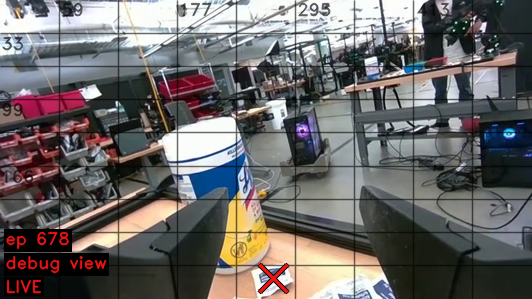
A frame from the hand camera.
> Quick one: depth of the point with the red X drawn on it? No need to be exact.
About 359 millimetres.
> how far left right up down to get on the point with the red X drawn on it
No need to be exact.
2 millimetres left, 231 millimetres down.
